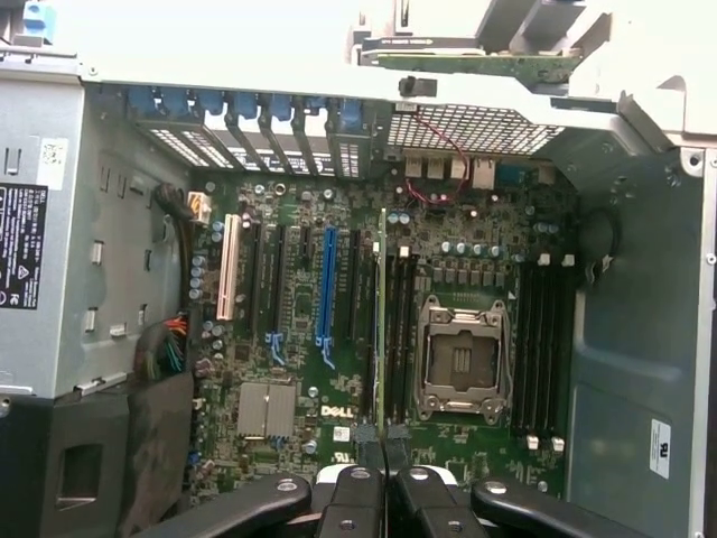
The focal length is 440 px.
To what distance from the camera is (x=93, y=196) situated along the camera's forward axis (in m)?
0.243

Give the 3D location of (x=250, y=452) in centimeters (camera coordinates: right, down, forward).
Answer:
(-8.9, 14.7, 36.3)

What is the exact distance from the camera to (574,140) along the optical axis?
0.280 metres

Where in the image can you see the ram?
(383, 315)

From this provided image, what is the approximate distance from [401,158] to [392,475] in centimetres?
28.8

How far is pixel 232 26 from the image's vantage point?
396 millimetres

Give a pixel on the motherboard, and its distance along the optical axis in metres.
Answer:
[448, 240], 0.369 metres

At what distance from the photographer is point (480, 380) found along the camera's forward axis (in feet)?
1.189

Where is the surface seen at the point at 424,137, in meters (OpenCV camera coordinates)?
(0.047, -0.097, 0.314)

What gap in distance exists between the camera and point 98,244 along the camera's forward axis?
249mm

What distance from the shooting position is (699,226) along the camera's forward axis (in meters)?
0.225

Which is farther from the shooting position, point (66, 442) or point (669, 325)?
point (669, 325)

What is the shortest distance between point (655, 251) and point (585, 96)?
0.104 metres

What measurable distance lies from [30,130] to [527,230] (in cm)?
34.5

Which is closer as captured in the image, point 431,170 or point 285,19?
point 431,170

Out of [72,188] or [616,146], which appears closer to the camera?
[72,188]

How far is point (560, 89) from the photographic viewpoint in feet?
1.167

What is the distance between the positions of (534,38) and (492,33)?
0.050 m

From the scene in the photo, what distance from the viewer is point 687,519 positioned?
226mm
